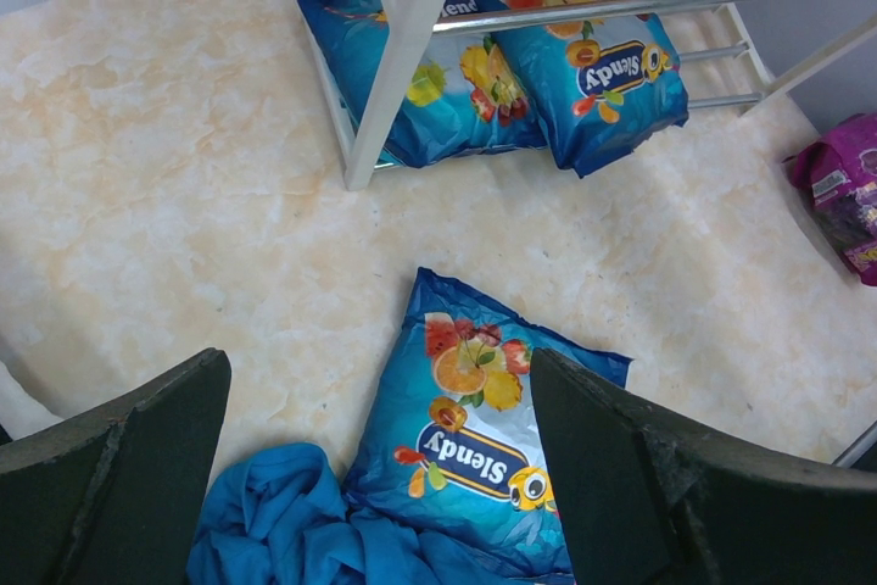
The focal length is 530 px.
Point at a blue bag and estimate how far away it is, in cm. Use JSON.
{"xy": [447, 472], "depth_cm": 36.4}
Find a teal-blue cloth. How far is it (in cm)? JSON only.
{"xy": [281, 535], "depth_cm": 34.6}
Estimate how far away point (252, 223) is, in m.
0.429
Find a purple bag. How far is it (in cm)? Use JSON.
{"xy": [838, 173], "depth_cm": 50.1}
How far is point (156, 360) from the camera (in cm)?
39.0
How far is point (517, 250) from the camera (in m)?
0.470
